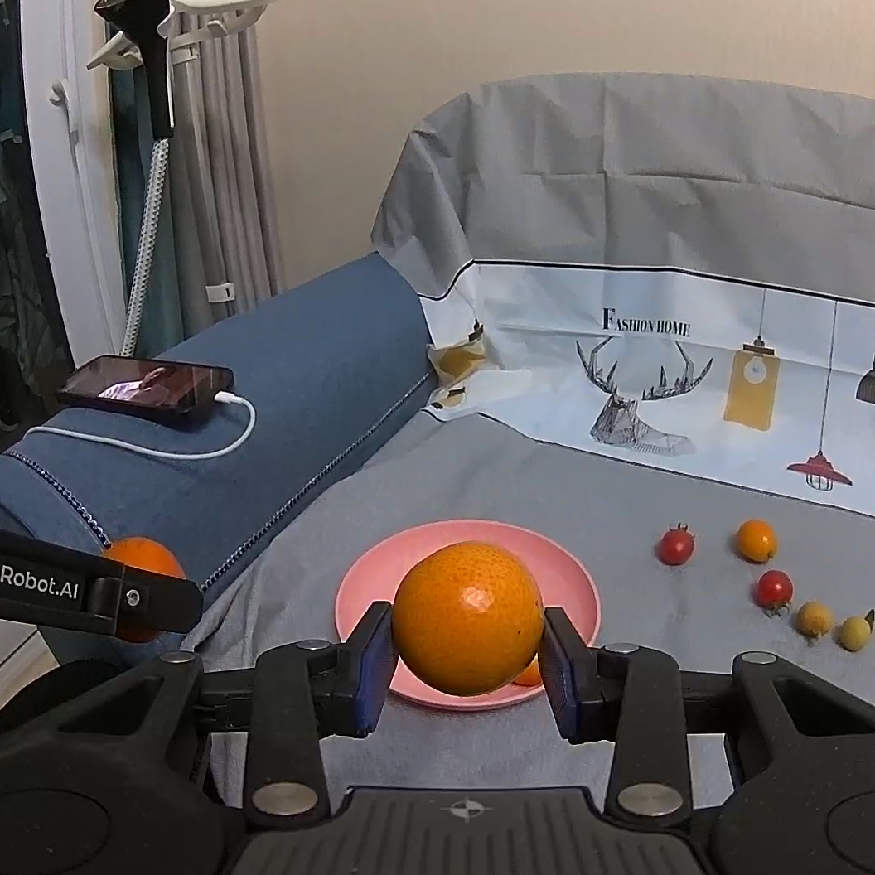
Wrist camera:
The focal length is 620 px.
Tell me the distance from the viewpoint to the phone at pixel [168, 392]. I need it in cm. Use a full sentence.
The camera is separated from the phone at pixel [168, 392] by 45.7 cm.

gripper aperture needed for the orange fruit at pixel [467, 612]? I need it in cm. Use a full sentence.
From the image, the width of the orange fruit at pixel [467, 612] is estimated at 3.2 cm.

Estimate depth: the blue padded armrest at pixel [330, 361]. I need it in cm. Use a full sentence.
The camera is separated from the blue padded armrest at pixel [330, 361] by 61.7 cm.

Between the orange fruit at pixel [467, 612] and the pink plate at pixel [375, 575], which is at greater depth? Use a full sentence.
Of the orange fruit at pixel [467, 612] and the pink plate at pixel [375, 575], the more distant from the viewpoint is the pink plate.

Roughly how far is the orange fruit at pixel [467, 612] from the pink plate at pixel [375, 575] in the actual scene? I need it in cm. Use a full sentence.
Measured in 3D, the distance from the orange fruit at pixel [467, 612] to the pink plate at pixel [375, 575] is 38.6 cm.

